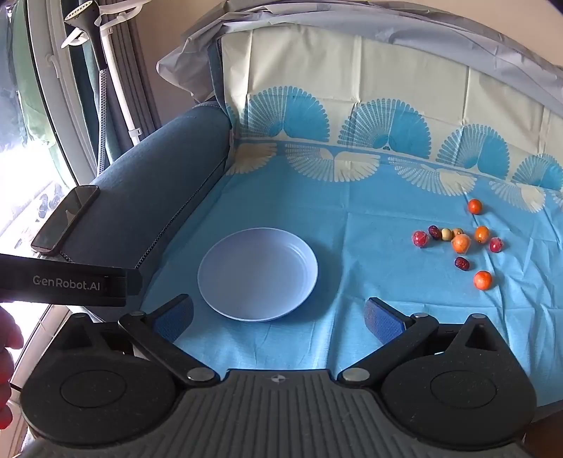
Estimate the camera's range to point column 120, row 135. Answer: 83.1 cm
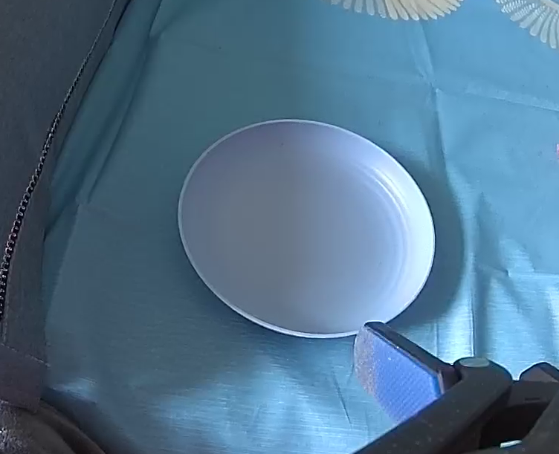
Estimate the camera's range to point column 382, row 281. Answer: 40.5 cm
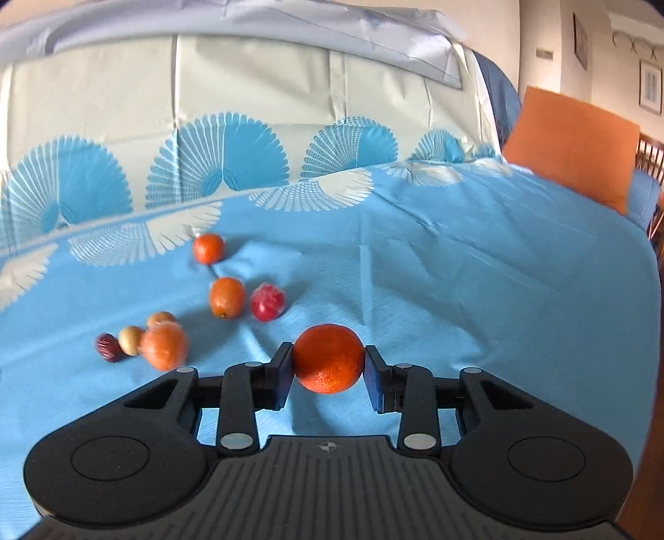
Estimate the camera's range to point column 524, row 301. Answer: 29.1 cm
